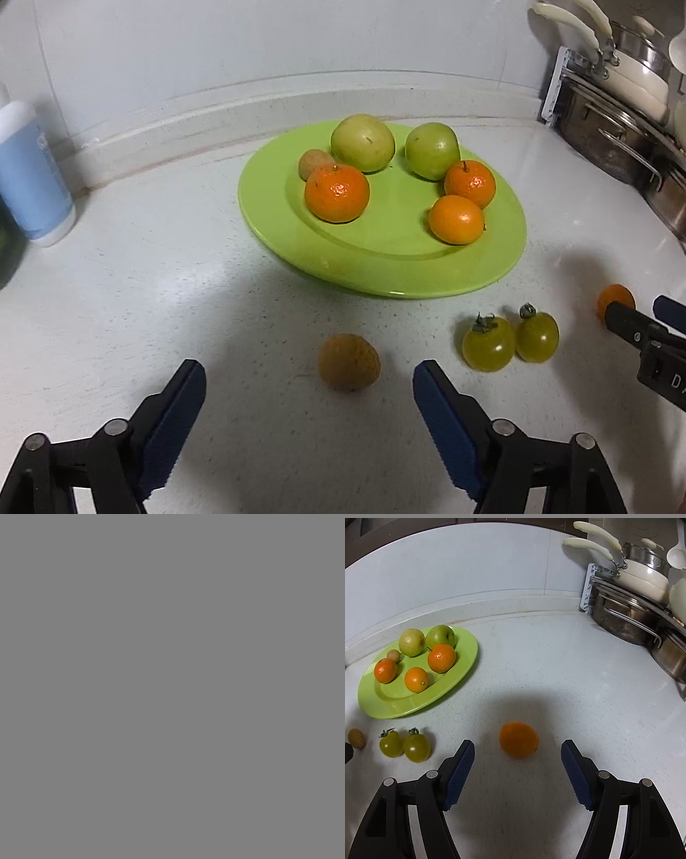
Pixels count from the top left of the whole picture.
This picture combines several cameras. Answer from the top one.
A gripper closing on the small brown fruit seen at (349,360) needs an opening of about 28 millimetres.
The photo places the small brown fruit seen at (349,360) at a depth of 131 millimetres.
